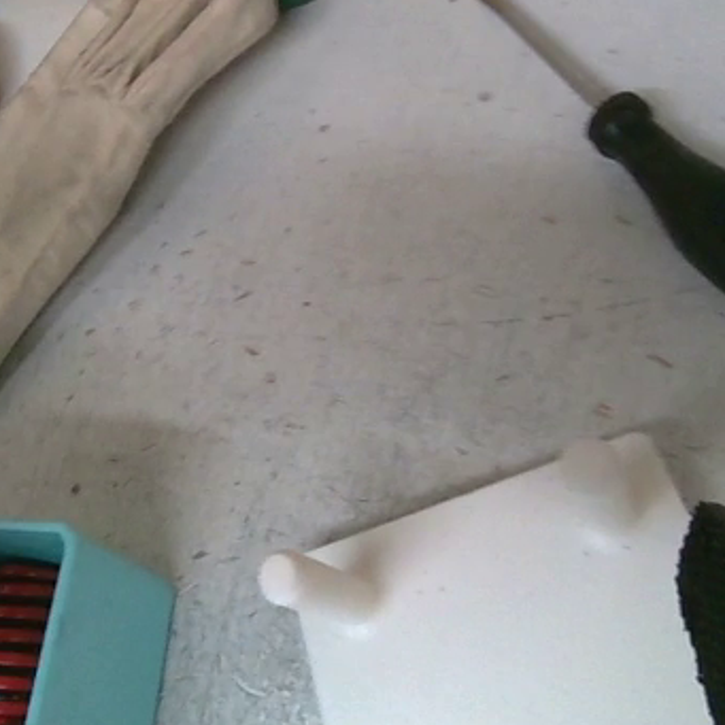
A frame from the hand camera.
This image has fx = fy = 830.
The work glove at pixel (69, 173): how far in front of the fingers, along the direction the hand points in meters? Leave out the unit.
0.28

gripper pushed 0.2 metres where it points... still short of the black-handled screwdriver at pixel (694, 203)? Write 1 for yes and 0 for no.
0

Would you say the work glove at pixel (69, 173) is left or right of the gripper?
left

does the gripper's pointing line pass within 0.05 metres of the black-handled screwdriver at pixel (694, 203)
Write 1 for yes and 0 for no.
0

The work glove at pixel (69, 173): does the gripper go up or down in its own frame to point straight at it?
down

